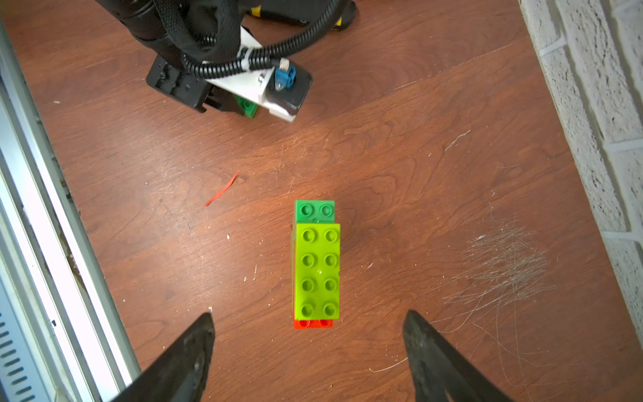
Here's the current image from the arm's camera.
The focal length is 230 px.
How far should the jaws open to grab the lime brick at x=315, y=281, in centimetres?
3.2 cm
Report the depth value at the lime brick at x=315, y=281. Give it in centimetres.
15.9 cm
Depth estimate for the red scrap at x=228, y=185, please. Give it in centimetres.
30.1 cm
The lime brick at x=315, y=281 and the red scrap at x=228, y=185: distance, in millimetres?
194 mm
